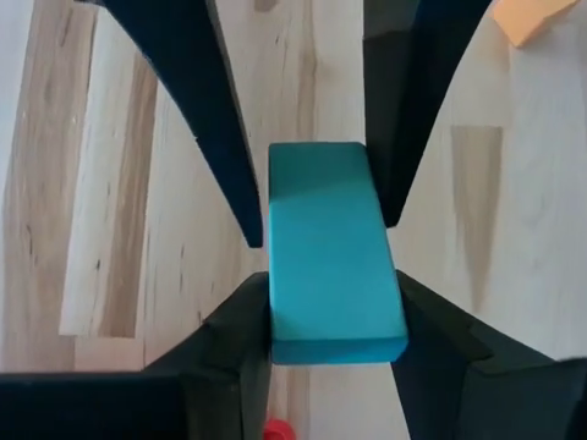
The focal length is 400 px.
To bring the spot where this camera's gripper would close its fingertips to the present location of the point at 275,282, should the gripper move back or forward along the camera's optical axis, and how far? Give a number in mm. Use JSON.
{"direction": "back", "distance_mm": 26}

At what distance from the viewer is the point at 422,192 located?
0.769 ft

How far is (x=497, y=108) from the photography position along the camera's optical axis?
242mm

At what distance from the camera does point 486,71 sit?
9.71 inches

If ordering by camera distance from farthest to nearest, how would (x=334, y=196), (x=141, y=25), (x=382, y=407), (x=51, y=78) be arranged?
(x=51, y=78)
(x=382, y=407)
(x=334, y=196)
(x=141, y=25)

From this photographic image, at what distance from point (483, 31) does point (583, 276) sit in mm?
161

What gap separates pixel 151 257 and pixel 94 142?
80 millimetres

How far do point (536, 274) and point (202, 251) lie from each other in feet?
0.633

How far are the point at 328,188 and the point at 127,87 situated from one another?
0.658 feet

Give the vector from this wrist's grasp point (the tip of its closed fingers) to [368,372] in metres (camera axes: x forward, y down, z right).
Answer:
(0.109, 0.064, 0.032)

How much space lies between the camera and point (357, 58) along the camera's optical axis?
24.9 cm

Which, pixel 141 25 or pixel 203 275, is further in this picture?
pixel 203 275

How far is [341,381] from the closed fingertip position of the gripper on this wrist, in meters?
0.130

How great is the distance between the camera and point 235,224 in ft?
0.762

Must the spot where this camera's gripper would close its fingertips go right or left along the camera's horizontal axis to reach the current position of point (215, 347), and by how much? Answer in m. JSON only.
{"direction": "left", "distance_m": 0.022}

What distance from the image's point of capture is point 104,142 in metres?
0.241

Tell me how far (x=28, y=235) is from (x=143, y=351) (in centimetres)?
9.8

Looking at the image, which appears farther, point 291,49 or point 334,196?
point 291,49

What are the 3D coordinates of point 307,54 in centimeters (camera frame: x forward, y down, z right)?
(25.0, -10.4, 0.9)

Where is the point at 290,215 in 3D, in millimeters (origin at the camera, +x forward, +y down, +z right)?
(94, -1, -1)

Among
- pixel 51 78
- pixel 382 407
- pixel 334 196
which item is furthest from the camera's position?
pixel 51 78

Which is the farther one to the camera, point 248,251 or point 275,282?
point 248,251

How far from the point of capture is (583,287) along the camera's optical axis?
0.737ft

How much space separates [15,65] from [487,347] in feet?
0.999

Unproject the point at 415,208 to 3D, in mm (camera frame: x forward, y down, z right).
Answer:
(233, -7, 71)

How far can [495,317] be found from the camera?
222 mm

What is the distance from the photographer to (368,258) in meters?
0.087
